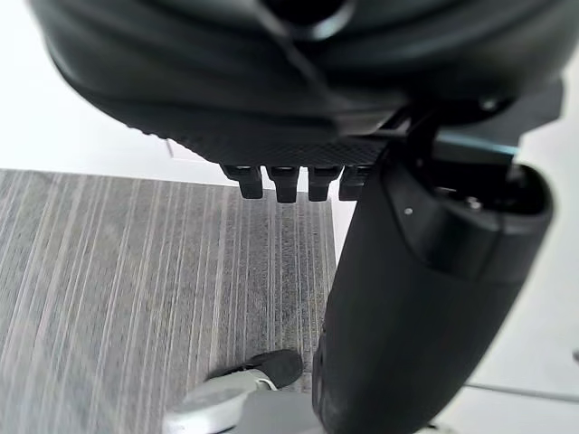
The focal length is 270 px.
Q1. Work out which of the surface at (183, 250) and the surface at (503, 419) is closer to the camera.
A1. Should be the surface at (503, 419).

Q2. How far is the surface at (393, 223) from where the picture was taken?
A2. 5.2 cm or so.

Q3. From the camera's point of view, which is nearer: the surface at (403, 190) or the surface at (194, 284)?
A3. The surface at (403, 190) is closer to the camera.

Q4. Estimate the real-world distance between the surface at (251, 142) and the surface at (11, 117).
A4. approx 71.7 cm

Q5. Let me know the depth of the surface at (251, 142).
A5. That's 6.6 cm.

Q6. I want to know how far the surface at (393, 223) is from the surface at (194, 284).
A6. Somewhere around 62.5 cm.

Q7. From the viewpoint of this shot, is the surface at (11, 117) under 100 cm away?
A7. yes

